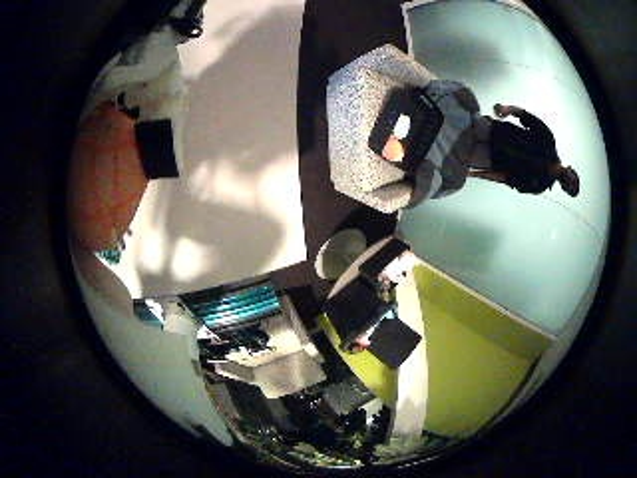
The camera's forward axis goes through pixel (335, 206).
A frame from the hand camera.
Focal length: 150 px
<question>Can you tell how far point 405,329 is from the camera?</question>
<answer>68.4 centimetres</answer>
<question>How much farther into the scene does point 305,275 lie than point 217,275?</question>
<answer>115.3 centimetres</answer>
<question>I wonder if point 438,158 is further away from the camera than point 460,239. Reply YES or NO.</question>
<answer>NO</answer>
